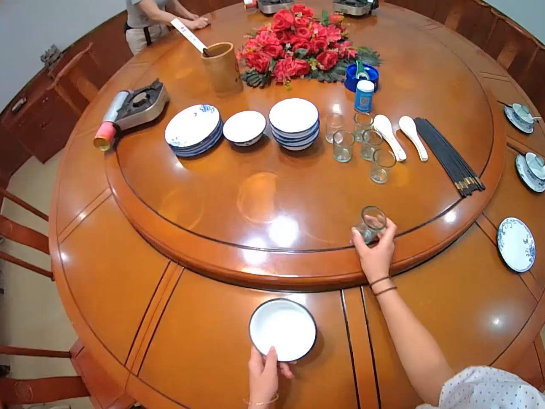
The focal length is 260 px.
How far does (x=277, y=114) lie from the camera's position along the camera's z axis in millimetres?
575

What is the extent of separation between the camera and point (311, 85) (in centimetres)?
76.7

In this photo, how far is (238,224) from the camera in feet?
1.846

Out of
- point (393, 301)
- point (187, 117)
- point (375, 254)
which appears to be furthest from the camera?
point (187, 117)

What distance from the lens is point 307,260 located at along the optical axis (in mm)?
496

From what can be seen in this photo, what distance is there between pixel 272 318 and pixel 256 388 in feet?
0.406

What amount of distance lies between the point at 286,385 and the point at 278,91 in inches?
32.18

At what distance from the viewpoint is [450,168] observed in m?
0.541

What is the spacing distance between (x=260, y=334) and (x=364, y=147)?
47.9 centimetres

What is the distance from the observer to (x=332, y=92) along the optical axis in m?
0.756

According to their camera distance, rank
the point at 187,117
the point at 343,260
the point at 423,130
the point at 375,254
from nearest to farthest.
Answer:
the point at 375,254
the point at 343,260
the point at 423,130
the point at 187,117

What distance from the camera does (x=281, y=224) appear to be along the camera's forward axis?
0.550 metres

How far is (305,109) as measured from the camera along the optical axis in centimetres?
56.9

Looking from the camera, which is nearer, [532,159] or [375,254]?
[375,254]

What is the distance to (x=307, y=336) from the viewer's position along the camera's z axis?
1.234 ft

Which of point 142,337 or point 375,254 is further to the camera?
point 142,337

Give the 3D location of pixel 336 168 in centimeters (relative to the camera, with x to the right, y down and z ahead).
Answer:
(15.4, -8.7, 60.5)

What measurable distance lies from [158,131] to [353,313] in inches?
29.82

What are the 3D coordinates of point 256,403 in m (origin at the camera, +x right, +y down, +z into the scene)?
(-0.033, 0.311, 0.320)

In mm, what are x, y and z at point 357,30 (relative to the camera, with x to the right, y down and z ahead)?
(405, -900, 1053)

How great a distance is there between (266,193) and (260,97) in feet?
1.269

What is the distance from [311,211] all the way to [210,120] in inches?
14.67

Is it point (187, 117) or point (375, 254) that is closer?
point (375, 254)
